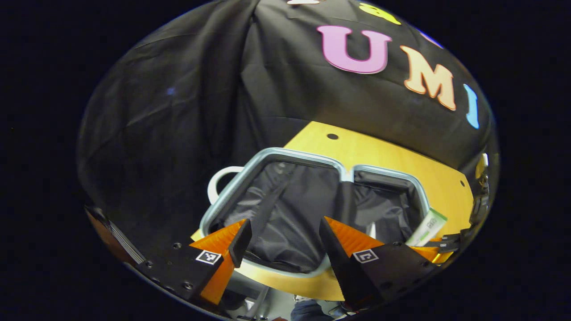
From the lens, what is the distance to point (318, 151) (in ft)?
1.687

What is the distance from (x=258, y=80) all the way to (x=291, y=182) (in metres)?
0.660

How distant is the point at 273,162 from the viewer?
39.0 cm

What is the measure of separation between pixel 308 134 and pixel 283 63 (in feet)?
1.465

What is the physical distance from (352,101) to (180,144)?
2.549 feet

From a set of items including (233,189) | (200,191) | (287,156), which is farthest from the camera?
(200,191)

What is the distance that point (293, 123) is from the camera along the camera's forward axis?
782mm

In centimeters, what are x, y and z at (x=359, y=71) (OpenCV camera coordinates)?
(32.7, -45.3, 44.0)

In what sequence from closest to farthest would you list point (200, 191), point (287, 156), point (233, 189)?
point (233, 189) < point (287, 156) < point (200, 191)

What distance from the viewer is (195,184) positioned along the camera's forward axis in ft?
1.829

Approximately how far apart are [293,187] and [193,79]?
559 millimetres

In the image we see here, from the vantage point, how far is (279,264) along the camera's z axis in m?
0.171

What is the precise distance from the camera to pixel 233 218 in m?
0.235

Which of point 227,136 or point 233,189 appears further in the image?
point 227,136

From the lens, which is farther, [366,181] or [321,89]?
[321,89]

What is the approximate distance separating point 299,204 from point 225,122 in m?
0.580

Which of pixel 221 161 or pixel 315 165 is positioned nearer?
pixel 315 165

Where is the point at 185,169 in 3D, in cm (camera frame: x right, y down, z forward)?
(-42.1, 3.4, 49.6)

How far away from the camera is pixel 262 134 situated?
86.3 centimetres

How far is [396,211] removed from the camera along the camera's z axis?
0.262 m

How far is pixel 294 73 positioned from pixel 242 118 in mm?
396

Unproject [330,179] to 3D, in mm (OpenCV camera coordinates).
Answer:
(107, 46, 325)

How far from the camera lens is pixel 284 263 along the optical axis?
6.76 inches
